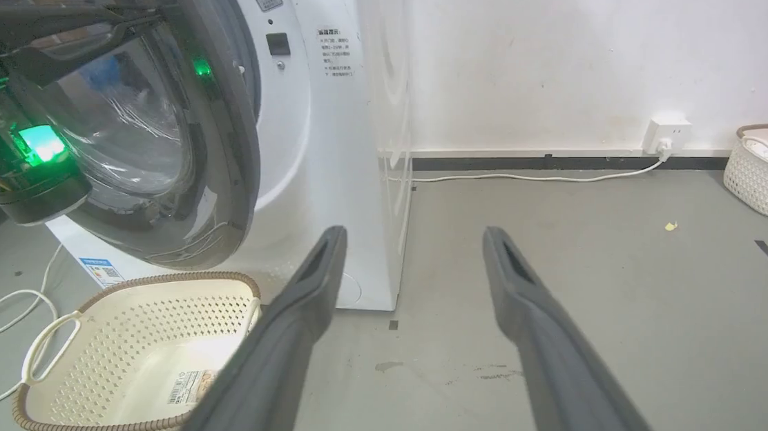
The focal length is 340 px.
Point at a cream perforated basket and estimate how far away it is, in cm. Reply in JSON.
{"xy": [161, 329], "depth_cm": 60.2}
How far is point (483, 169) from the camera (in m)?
1.01
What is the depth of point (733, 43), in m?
0.76
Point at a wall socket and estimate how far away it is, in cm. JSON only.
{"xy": [667, 127], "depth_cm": 88.0}
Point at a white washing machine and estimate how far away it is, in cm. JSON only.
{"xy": [295, 89], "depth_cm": 39.3}
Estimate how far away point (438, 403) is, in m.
0.52
